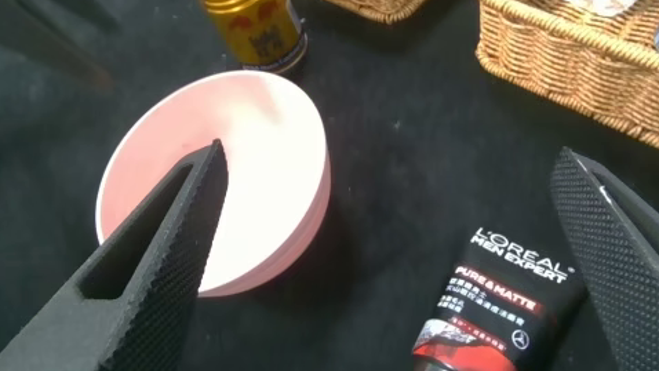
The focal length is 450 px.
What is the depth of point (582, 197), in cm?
10.7
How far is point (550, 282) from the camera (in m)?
0.247
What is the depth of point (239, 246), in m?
0.309
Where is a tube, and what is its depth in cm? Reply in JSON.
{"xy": [513, 290], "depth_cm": 24.1}
